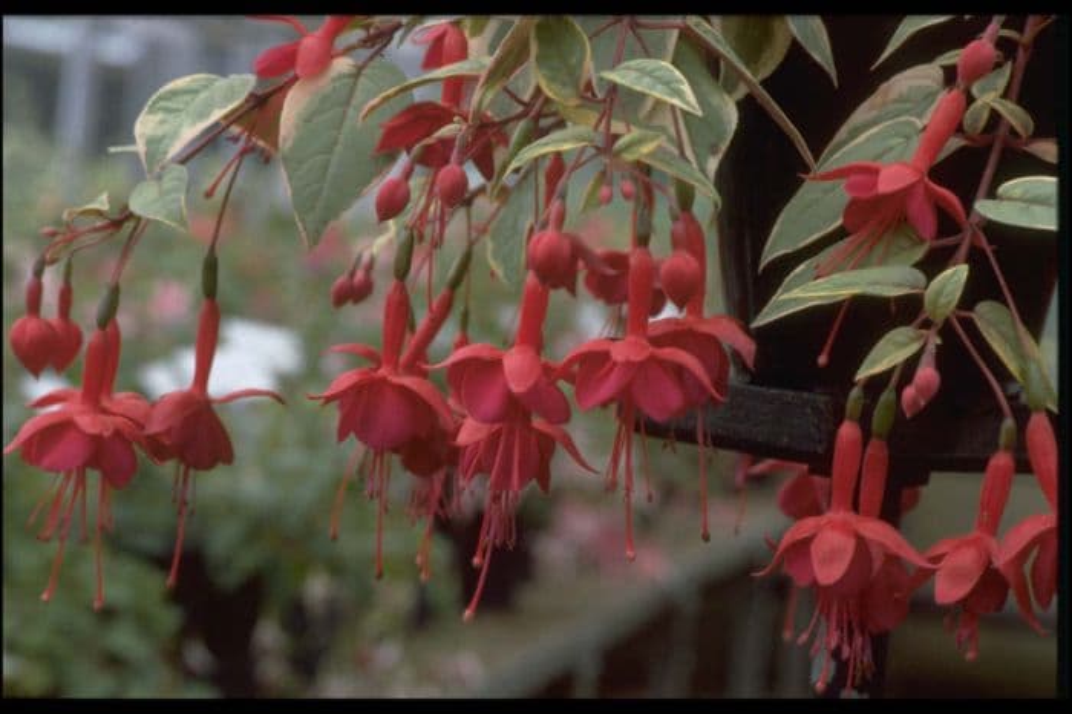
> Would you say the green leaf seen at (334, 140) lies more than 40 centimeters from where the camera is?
Yes
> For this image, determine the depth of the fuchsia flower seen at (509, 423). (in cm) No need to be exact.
49 centimeters
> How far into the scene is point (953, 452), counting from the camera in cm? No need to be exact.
54 centimeters
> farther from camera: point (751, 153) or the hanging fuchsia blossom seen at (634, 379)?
Point (751, 153)
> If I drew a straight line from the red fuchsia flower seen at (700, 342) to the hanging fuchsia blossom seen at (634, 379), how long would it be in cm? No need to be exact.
3 centimeters
